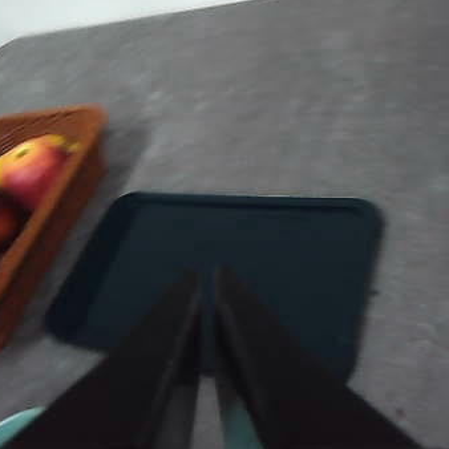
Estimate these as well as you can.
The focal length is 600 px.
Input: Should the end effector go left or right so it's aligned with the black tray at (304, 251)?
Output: It's right for the black tray at (304, 251).
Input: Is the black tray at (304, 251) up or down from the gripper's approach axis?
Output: It's down.
